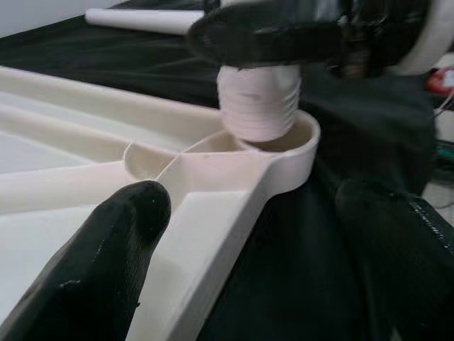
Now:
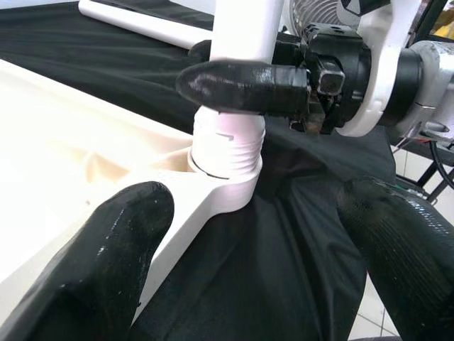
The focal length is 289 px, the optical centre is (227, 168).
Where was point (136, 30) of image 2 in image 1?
[144, 29]
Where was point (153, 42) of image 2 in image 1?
[161, 36]
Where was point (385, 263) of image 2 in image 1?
on the gripper
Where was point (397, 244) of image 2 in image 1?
on the gripper
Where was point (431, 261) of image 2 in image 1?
on the gripper
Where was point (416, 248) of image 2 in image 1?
on the gripper
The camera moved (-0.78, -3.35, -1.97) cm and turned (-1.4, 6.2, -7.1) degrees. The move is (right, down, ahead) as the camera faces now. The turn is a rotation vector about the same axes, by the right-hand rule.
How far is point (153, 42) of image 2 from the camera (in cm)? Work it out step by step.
Same point in image 1: (161, 36)
Lens distortion: small
Without the rotation = (161, 36) rotated by (1.4, -6.2, 7.1) degrees = (144, 14)
Shift in y = 14 − 42 = -28 px
Pixels from centre = 14 − 168 = -154 px
Depth = (focal length × move down − pixels from centre × move ahead) / shift = (289 × (-3.35) − (-154) × (-1.97)) / (-28) = (-968.15 − 303.38) / (-28) = -1271.53 / (-28) = 45.4 cm
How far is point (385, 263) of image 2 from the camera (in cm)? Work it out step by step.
Same point in image 1: it moves with the camera, so can't triangulate
Depth ≈ 7.2 cm
